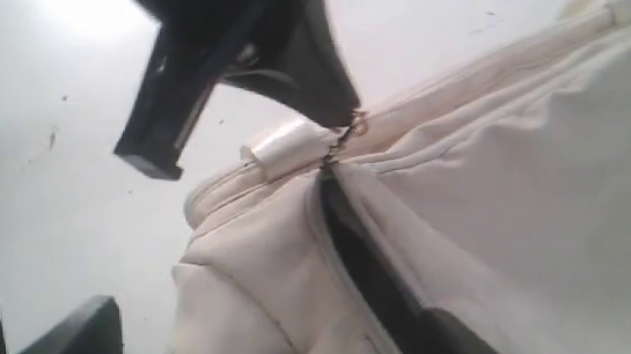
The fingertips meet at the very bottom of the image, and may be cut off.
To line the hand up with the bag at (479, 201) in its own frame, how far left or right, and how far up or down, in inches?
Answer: Move the gripper 4.6in right and 1.6in down.
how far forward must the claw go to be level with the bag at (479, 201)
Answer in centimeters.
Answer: Looks like 18.9cm.
